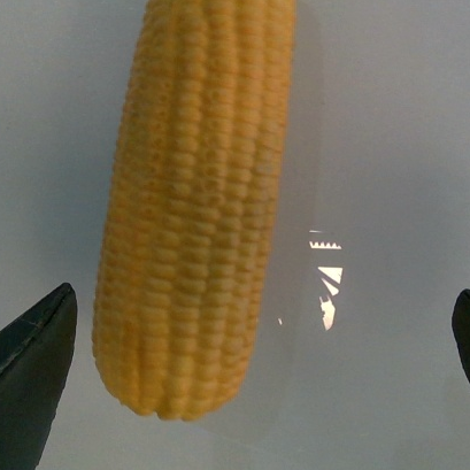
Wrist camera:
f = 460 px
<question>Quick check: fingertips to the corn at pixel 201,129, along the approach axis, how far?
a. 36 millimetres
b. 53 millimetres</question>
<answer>a.</answer>
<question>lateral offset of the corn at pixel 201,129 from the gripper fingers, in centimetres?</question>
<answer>Left 1.4 centimetres.</answer>
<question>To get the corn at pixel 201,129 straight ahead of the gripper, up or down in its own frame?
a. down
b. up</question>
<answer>b.</answer>
